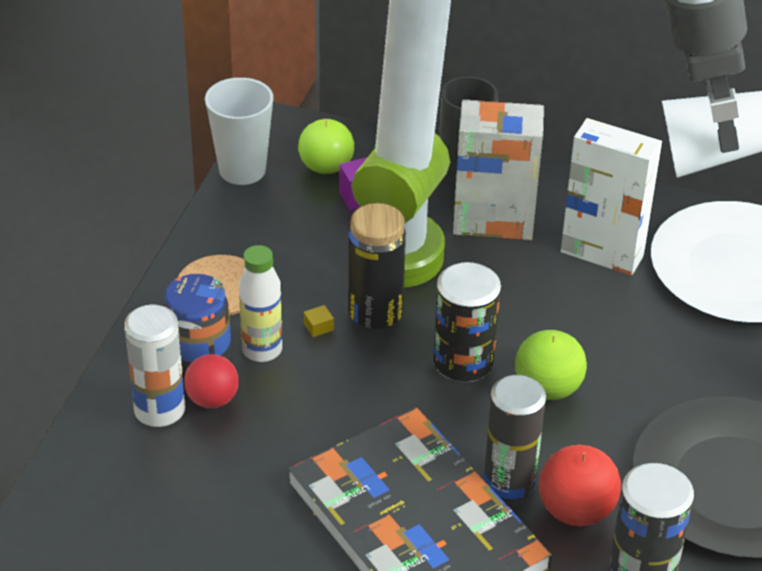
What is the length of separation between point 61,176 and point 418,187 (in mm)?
1708

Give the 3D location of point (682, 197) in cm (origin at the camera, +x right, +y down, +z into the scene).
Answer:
(36.7, -10.7, 213.1)

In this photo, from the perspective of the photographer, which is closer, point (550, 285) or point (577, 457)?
point (577, 457)

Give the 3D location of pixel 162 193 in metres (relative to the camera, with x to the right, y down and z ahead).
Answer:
(-0.430, -0.181, 3.440)

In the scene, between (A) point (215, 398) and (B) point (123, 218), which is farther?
(B) point (123, 218)

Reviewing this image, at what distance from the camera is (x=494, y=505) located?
5.710ft

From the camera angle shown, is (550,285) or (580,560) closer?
(580,560)

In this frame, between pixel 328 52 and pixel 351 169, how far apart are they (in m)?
0.500

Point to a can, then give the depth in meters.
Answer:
(154, 365), 1.773 meters

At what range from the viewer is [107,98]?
144.22 inches

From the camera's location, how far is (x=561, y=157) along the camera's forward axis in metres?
2.538

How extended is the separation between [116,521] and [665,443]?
56.9cm

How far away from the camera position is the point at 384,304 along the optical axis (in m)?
1.923

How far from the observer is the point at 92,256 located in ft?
10.833

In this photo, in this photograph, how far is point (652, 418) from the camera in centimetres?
186.2

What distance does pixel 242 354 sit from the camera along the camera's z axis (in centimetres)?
192.1

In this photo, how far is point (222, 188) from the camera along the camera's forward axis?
6.980 ft

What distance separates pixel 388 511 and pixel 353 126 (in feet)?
2.137

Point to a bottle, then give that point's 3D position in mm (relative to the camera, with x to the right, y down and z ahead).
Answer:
[260, 305], at (-128, 22, 1856)
